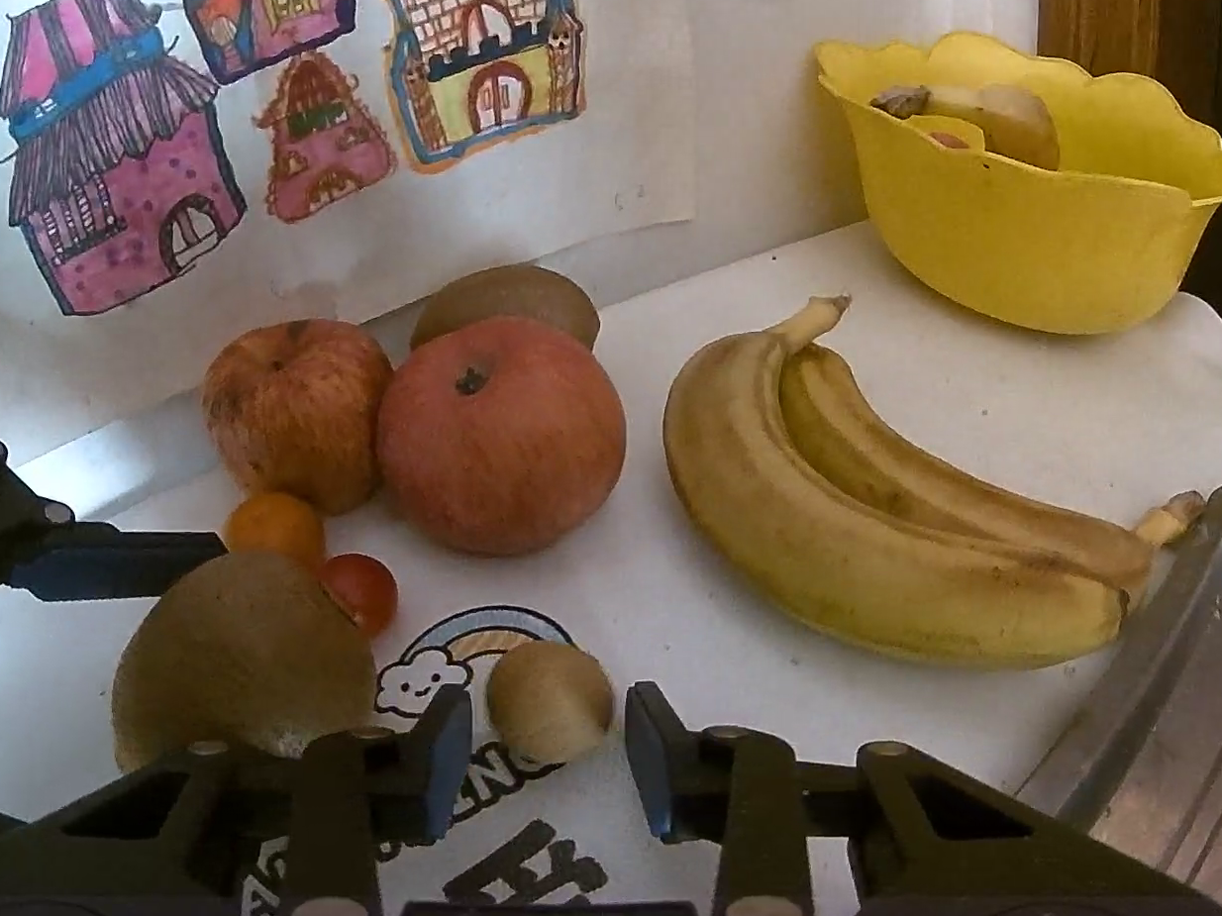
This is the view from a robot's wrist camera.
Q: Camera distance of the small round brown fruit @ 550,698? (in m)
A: 0.142 metres
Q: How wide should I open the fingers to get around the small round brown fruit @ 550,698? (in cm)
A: 2.7 centimetres
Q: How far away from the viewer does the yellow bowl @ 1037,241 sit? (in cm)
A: 22.2 centimetres
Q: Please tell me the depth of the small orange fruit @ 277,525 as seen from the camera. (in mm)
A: 205 millimetres
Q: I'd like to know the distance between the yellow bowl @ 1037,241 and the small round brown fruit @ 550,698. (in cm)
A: 24.7 centimetres
